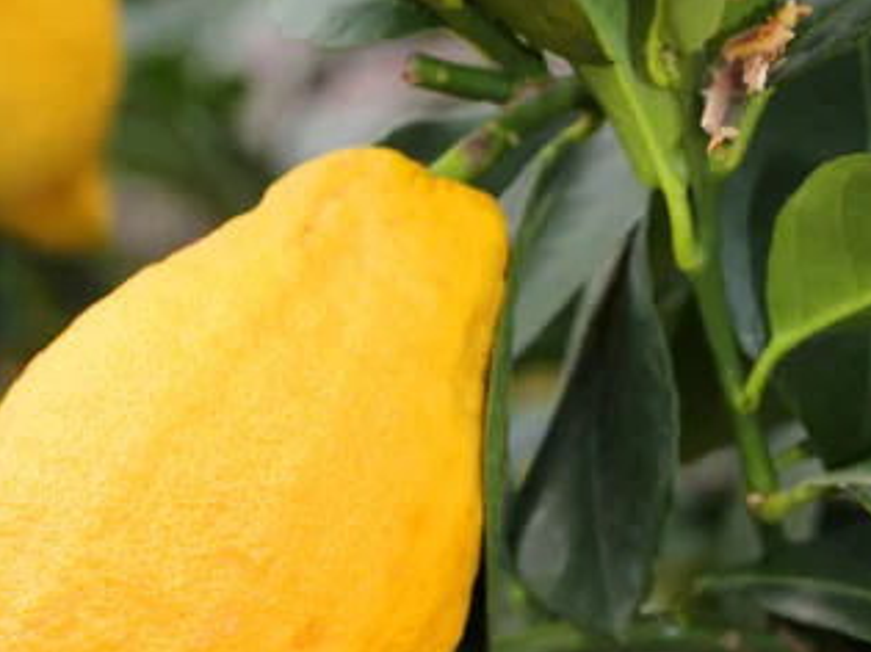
Straight-line distance, the ripe lemon at pixel <205, 548> to the green leaf at pixel <604, 462>: 6.5 centimeters.
Measured from the camera, the green leaf at pixel <604, 462> is 35.4 centimeters away.
The z-distance from the camera to the ripe lemon at pixel <205, 548> is 31.1 centimeters.
The scene depth at pixel <391, 294> is 32.3 centimeters.
